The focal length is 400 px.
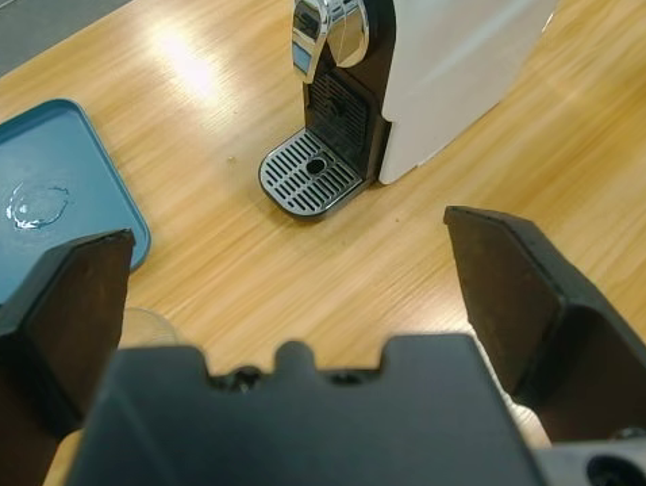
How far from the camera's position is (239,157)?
1.362 ft

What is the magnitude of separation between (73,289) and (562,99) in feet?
1.64

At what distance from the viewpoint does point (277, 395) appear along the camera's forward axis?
0.165 feet

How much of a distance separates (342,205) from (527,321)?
0.30 meters

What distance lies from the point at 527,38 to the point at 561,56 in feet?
0.48

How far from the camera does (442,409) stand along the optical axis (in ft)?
0.16

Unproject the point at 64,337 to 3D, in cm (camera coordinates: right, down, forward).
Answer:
(-5.4, 2.0, 7.9)

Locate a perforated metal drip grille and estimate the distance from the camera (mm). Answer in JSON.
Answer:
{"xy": [312, 169], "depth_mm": 381}

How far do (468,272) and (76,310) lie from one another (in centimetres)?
9.7

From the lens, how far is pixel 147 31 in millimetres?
488

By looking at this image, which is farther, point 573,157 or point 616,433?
point 573,157

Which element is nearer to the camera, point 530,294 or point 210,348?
point 530,294

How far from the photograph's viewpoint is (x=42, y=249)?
1.211ft

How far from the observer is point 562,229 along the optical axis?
1.264ft

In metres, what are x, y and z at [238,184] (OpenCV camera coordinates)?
(-0.085, -0.059, 0.402)

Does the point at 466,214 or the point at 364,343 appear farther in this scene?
the point at 364,343

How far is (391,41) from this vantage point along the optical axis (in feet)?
0.80

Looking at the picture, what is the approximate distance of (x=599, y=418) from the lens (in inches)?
2.88
